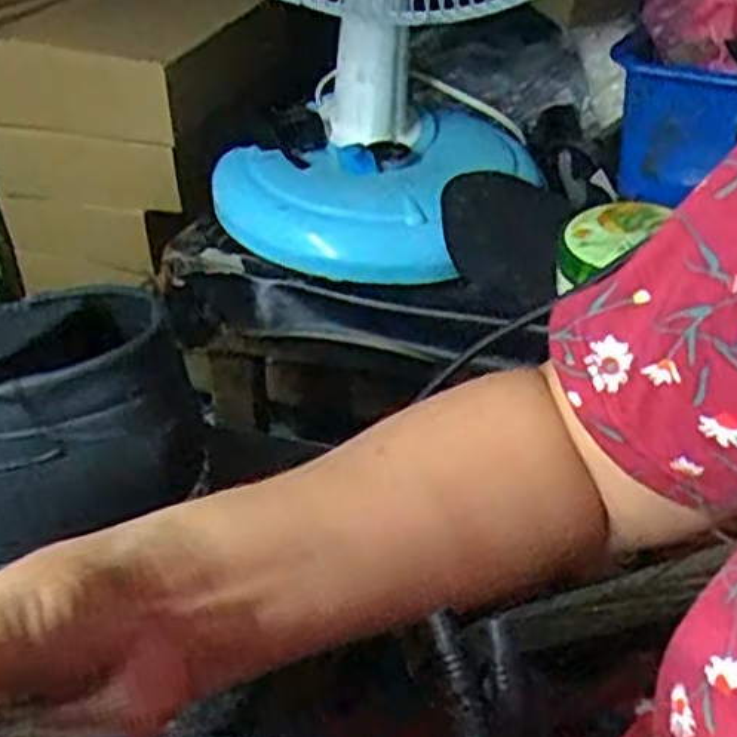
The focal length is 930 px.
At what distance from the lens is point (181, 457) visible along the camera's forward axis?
38.4cm

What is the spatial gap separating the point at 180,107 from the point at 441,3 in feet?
1.092

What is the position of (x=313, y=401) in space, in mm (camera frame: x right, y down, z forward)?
(-51, 30, 859)

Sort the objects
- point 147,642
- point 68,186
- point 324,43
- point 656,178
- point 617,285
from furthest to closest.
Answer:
point 324,43 > point 68,186 > point 656,178 > point 617,285 > point 147,642

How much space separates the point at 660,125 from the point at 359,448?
46.2 cm

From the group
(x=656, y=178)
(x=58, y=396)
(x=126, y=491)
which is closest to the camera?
(x=58, y=396)

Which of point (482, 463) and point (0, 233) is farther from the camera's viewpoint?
point (0, 233)

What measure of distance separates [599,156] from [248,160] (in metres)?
0.318

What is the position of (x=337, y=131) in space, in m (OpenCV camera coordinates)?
(-0.028, -0.211, 0.832)

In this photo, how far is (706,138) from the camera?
0.687m

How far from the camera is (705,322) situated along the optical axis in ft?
0.930

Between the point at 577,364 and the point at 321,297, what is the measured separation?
446 mm

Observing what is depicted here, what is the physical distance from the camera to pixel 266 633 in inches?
11.79

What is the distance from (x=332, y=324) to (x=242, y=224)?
11.4cm

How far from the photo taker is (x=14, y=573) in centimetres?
25.3

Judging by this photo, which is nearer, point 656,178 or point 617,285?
point 617,285

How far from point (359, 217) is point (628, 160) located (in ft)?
0.705

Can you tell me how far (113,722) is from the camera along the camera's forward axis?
0.862ft

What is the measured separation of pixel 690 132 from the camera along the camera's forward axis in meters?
0.693

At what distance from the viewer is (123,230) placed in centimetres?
94.7

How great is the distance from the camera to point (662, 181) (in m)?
0.717

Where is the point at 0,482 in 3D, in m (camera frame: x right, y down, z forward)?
(-0.144, 0.045, 0.364)

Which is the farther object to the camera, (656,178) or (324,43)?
(324,43)
